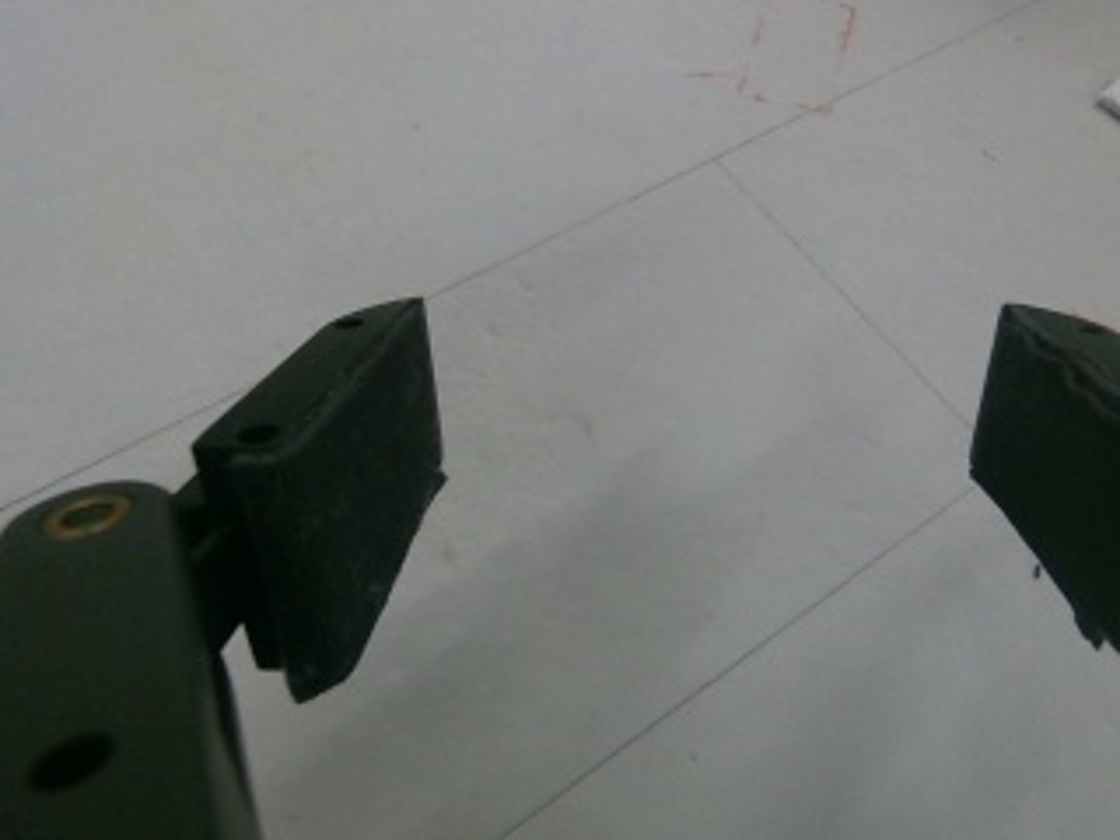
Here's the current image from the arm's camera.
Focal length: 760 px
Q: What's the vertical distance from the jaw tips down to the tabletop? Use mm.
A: 36 mm
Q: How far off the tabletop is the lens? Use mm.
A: 130 mm
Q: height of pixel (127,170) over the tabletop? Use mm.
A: 0 mm
